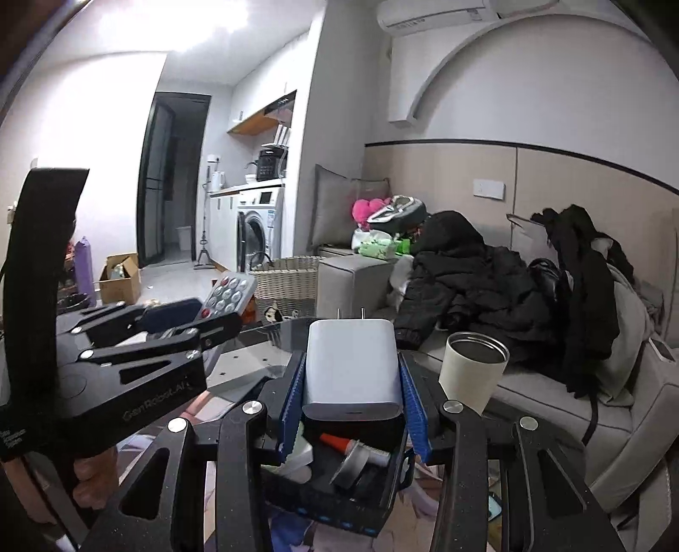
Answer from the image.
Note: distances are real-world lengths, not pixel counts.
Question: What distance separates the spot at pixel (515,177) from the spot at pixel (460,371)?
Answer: around 4 ft

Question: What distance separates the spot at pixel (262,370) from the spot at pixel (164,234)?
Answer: around 11 ft

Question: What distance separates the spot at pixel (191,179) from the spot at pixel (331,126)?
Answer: around 7 ft

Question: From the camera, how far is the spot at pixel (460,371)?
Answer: around 1 ft

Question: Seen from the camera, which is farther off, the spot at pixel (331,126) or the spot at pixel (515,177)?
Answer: the spot at pixel (331,126)

